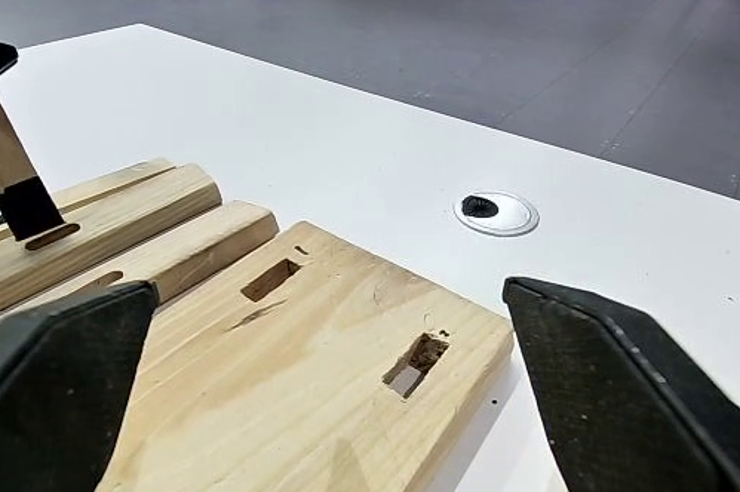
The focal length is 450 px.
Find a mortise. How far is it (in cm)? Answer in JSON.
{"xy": [282, 268], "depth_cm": 24.8}
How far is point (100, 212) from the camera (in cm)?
29.3
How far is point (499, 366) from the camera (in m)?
0.206
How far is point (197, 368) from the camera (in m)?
0.194
